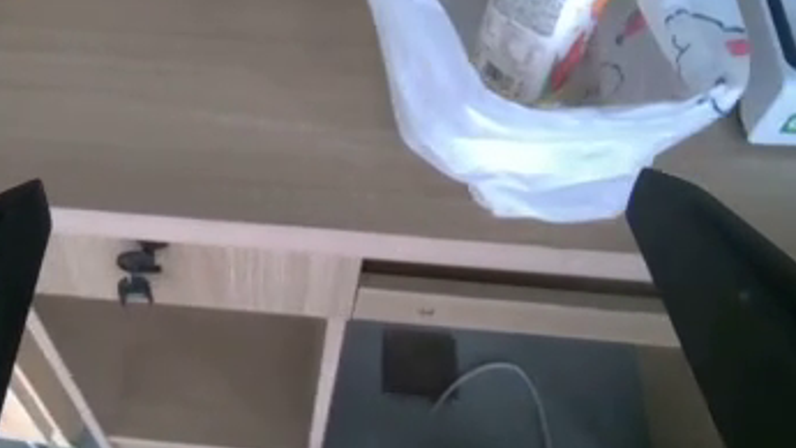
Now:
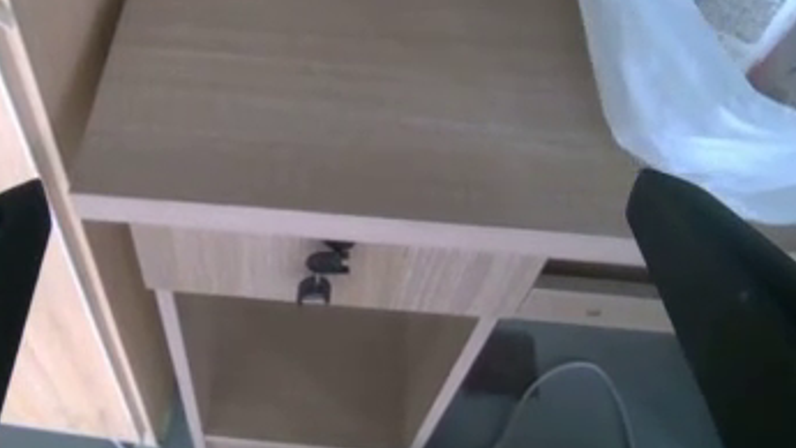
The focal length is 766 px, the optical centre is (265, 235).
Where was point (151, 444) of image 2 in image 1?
[64, 445]
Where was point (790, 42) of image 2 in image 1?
[602, 35]
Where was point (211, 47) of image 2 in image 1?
[36, 48]
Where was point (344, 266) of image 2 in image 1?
[157, 266]
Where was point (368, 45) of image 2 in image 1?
[193, 44]
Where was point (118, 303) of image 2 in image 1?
out of view
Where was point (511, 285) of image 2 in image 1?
[336, 285]
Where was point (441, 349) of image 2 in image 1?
[320, 350]
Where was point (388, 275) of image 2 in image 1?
[213, 276]
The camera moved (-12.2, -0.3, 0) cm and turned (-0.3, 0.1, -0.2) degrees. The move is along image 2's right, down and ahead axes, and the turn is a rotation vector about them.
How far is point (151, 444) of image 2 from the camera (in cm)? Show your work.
Match in image 1: (64, 445)
Lens distortion: small
Corrected for the turn = (64, 445) rotated by (0.3, -0.1, 0.2) degrees = (62, 440)
Disparity in x = 62 - 151 = -89 px
Pixels from centre = 62 - 265 = -203 px
Depth = (focal length * move right - pixels from centre * move ahead) / disparity = (766 * (-12.2) - (-203) * 0) / (-89) = (-9345.2 - 0) / (-89) = -9345.2 / (-89) = 105.0 cm
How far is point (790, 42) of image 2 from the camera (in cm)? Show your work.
Match in image 1: (602, 35)
Lens distortion: small
Corrected for the turn = (602, 35) rotated by (0.3, -0.1, 0.2) degrees = (602, 32)
Disparity in x = 602 - 790 = -188 px
Pixels from centre = 602 - 265 = 337 px
Depth = (focal length * move right - pixels from centre * move ahead) / disparity = (766 * (-12.2) - 337 * 0) / (-188) = (-9345.2 - 0) / (-188) = -9345.2 / (-188) = 49.7 cm
